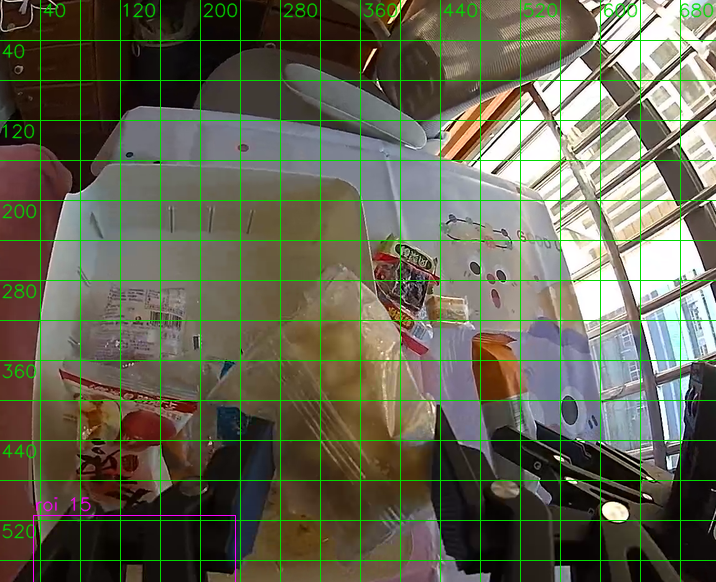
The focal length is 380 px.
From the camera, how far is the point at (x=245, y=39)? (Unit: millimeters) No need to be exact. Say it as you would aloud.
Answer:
one thousand one hundred thirty-seven millimetres
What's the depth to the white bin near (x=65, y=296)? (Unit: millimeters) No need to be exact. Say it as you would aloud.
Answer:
two hundred twenty-seven millimetres
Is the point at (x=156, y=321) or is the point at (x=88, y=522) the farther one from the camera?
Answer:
the point at (x=156, y=321)
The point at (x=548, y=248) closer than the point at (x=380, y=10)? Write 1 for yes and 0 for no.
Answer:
1
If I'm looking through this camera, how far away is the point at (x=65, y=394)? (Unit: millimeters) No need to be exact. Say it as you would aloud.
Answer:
two hundred fifteen millimetres
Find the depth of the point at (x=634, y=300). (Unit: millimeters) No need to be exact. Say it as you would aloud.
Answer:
five hundred twenty-seven millimetres
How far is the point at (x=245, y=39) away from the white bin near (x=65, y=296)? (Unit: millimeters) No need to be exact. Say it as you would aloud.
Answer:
one thousand three hundred eleven millimetres
